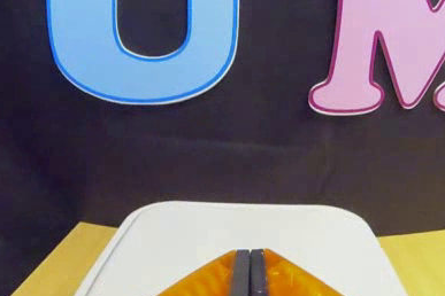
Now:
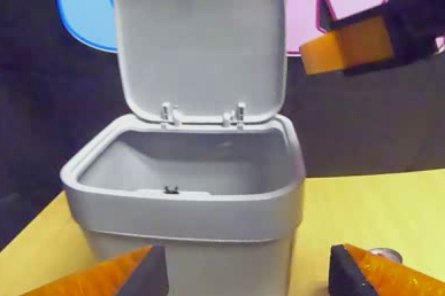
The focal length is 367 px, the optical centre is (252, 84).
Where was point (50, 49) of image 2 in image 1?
[38, 89]
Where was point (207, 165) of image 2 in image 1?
hidden
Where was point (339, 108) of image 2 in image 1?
[384, 169]
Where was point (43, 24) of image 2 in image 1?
[30, 58]
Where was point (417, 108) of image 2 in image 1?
out of view
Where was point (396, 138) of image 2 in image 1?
[439, 198]
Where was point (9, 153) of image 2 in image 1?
out of view
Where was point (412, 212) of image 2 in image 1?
out of view
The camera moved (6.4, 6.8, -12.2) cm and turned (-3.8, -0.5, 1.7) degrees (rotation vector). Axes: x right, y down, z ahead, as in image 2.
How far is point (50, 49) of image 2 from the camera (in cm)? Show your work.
In image 1: (38, 89)
Lens distortion: too large to triangulate
Estimated depth ≈ 65.6 cm
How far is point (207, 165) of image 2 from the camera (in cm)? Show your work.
In image 1: hidden, so can't triangulate
Estimated depth ≈ 47.8 cm
